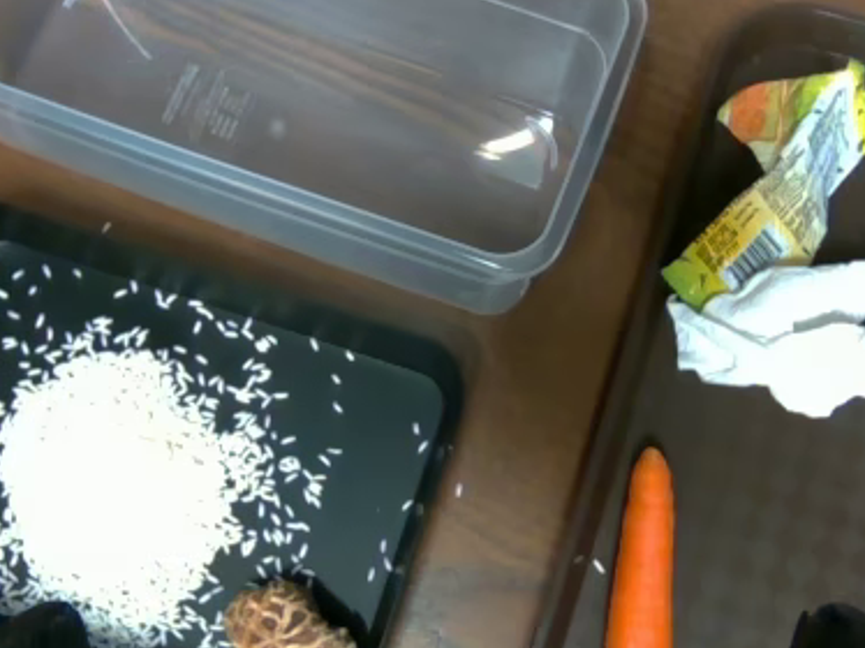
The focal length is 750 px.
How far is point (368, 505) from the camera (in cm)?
34.7
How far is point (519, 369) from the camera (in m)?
0.36
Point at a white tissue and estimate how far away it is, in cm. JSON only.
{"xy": [778, 339], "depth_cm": 32.5}
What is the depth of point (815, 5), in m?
0.39
